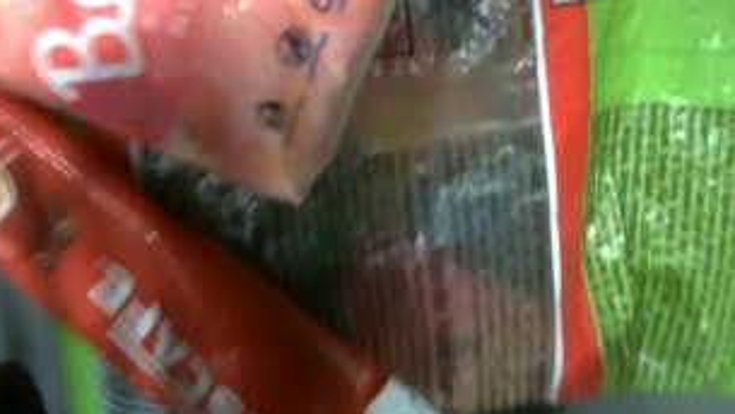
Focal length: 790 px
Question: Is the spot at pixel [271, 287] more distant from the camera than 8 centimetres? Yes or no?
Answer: Yes

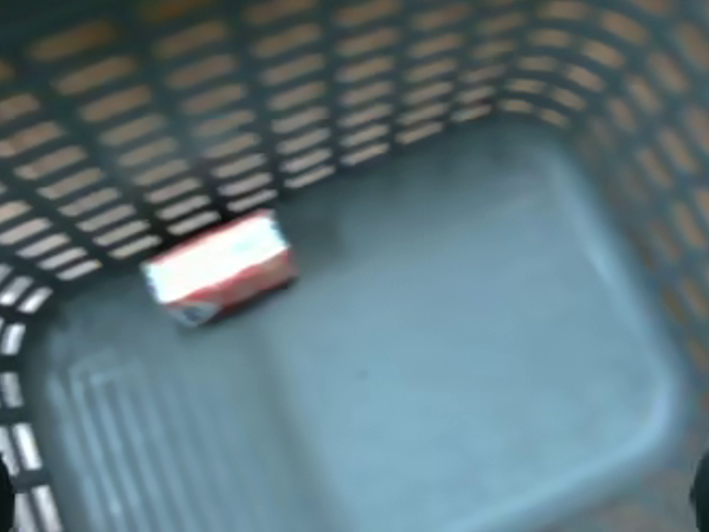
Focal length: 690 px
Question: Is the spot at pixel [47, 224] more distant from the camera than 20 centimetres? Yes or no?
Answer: Yes

